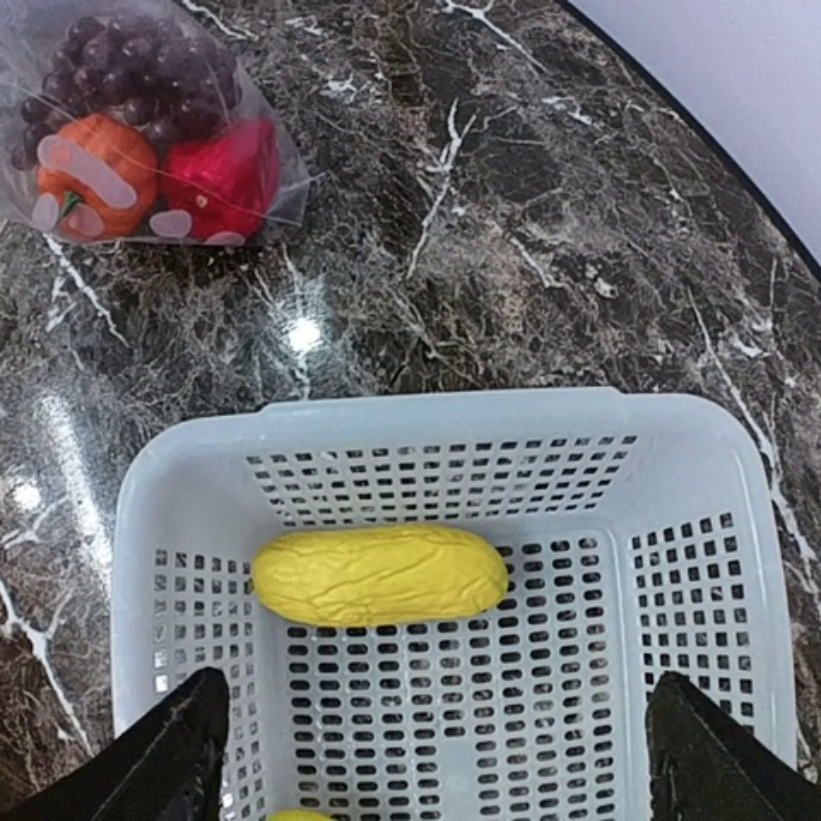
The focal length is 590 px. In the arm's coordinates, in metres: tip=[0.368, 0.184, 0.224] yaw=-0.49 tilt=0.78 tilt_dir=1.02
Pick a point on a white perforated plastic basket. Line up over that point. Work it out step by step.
White perforated plastic basket: at (626, 512)
Spot straight below the gripper: (420, 642)
Gap right in the image ≈ 0.106 m
Gap up in the image ≈ 0.063 m
Image right, in the arm's axes = (cos(yaw), sin(yaw)) = (cos(-0.49), sin(-0.49)) = (0.882, -0.471)
Image up, in the arm's axes = (-sin(yaw), cos(yaw)) = (0.471, 0.882)
Move = gap right × image right + gap up × image up = 0.106 × (0.882, -0.471) + 0.063 × (0.471, 0.882) = (0.123, 0.006) m
New position = tip + move = (0.368, 0.184) + (0.123, 0.006) = (0.491, 0.190) m
Distance to move = √(0.123² + 0.006²) = 0.123 m
Lined up to begin with (within 0.02 m)? 0.123 ≥ 0.02, so no
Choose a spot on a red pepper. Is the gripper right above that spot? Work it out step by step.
Red pepper: at (223, 180)
Spot straight below the gripper: (420, 642)
Gap right in the image ≈ -0.116 m
Gap up in the image ≈ 0.243 m
Image right, in the arm's axes = (cos(yaw), sin(yaw)) = (cos(-0.49), sin(-0.49)) = (0.882, -0.471)
Image up, in the arm's axes = (-sin(yaw), cos(yaw)) = (0.471, 0.882)
Move = gap right × image right + gap up × image up = -0.116 × (0.882, -0.471) + 0.243 × (0.471, 0.882) = (0.012, 0.269) m
New position = tip + move = (0.368, 0.184) + (0.012, 0.269) = (0.380, 0.453) m
Distance to move = √(0.012² + 0.269²) = 0.269 m
Lined up (within 0.02 m)? 0.269 ≥ 0.02, so no
